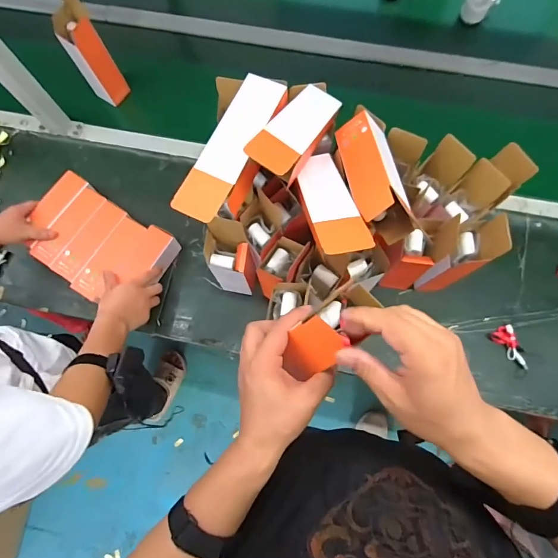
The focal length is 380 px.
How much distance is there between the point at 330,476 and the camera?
36.9 cm

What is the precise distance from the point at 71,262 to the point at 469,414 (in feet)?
2.387

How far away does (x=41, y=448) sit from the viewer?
1.251 feet

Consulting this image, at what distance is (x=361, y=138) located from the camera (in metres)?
0.550

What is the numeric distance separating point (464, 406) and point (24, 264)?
0.805 metres

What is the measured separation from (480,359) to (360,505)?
1.684ft

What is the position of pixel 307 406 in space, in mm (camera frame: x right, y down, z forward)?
(29, 130, 385)

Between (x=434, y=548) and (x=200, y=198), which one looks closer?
(x=434, y=548)

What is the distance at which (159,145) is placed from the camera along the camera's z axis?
2.919 ft

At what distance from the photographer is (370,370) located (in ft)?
1.062

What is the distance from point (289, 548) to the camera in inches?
11.42

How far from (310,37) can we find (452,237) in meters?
0.664

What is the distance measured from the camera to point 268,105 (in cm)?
54.0

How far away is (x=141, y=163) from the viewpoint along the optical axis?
2.774 feet

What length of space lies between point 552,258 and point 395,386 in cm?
67.7

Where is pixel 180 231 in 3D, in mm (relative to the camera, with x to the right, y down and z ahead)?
(-217, -104, 830)

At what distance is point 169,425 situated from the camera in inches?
56.46

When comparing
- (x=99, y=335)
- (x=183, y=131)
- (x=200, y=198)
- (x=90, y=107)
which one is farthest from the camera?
(x=183, y=131)

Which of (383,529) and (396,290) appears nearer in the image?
(383,529)

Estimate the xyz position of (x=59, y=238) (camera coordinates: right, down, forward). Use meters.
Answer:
(-0.440, -0.080, 0.757)

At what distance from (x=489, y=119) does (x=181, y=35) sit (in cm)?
112.9

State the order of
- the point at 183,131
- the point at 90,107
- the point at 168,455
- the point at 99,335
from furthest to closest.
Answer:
the point at 168,455 → the point at 183,131 → the point at 90,107 → the point at 99,335

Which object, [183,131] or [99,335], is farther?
[183,131]
